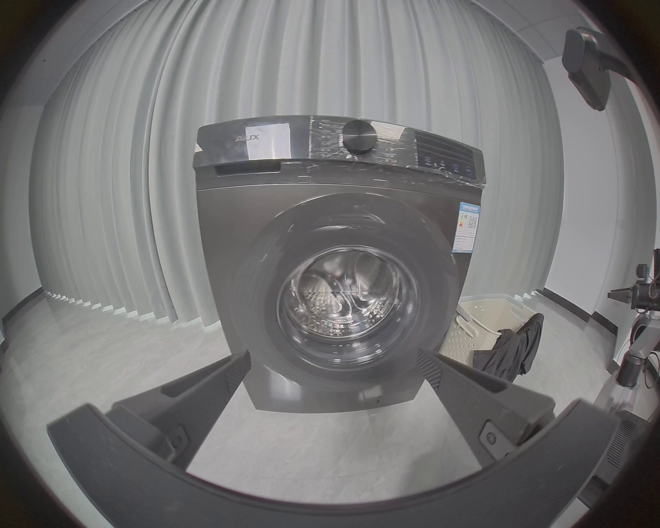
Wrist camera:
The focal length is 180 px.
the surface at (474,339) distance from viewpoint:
49.7 cm.
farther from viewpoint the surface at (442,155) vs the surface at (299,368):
The surface at (299,368).
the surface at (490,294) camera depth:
108.5 cm.
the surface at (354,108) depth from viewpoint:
66.1 cm.
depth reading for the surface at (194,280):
82.2 cm.
